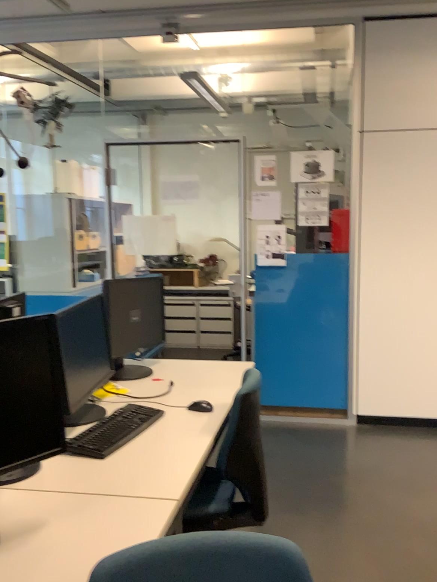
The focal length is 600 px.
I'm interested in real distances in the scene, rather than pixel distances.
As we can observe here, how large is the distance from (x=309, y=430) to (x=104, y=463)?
2.61 m

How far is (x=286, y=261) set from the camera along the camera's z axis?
4.35 meters

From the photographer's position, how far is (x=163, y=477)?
1.78m

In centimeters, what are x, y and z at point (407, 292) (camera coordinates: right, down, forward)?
(134, 1, 419)

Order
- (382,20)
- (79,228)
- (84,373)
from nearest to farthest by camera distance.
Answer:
(84,373) → (382,20) → (79,228)

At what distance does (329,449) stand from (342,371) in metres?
0.70

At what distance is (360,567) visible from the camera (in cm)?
252

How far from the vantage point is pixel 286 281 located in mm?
4376

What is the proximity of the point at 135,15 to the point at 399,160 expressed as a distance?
6.52 ft

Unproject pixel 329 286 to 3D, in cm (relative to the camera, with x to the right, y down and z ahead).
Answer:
(80, -3, 431)

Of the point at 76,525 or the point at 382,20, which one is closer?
the point at 76,525

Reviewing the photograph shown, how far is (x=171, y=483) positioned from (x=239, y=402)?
48cm

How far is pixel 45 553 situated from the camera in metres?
1.38

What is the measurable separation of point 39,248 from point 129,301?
207cm

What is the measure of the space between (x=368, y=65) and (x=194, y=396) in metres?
2.72

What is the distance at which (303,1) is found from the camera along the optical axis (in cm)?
364

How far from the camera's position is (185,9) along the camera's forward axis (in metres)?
3.79

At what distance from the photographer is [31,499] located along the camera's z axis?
1.64 metres

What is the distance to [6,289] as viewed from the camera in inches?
188

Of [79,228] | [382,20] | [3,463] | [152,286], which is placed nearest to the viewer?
[3,463]

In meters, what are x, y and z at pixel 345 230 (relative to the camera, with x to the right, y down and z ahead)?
(0.93, -0.44, 4.35)

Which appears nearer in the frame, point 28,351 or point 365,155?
point 28,351

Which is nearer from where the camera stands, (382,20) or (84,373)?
(84,373)
